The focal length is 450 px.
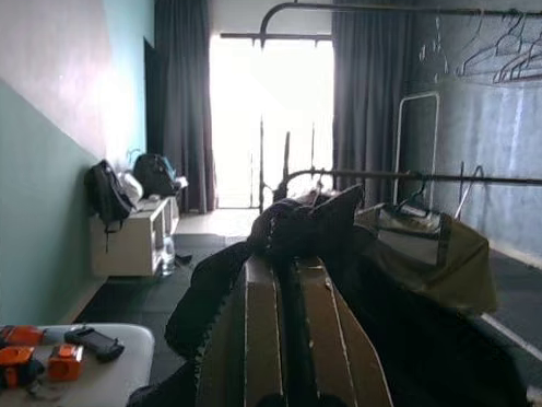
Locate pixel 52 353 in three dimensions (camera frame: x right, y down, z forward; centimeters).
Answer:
(-53.2, 36.7, 104.6)

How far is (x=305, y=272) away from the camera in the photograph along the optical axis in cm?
8.9

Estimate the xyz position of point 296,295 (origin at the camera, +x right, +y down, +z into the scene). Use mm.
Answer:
(5, 17, 82)

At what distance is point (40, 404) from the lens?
3.101ft

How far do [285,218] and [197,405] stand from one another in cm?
5.3

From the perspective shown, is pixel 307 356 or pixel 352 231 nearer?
pixel 307 356

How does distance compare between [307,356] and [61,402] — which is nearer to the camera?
[307,356]

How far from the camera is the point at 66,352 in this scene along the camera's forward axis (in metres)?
1.051

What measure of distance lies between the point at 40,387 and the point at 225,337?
1.131 metres

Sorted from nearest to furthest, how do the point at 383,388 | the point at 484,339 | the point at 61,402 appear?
1. the point at 383,388
2. the point at 484,339
3. the point at 61,402

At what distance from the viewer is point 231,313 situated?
2.97 inches

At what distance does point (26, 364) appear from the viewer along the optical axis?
0.987 meters

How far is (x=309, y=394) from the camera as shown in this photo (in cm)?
6.4

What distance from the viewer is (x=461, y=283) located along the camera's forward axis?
106.7 cm

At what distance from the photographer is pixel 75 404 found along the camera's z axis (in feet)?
3.139

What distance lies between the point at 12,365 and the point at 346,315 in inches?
44.76

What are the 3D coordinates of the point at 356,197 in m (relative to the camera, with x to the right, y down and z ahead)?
(0.024, -0.002, 0.126)

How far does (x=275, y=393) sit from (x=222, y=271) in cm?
6.1

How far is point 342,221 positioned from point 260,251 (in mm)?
25

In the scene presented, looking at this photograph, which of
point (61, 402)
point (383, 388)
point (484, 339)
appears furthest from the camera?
point (61, 402)

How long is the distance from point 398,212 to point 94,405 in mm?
863

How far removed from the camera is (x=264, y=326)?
7.4cm
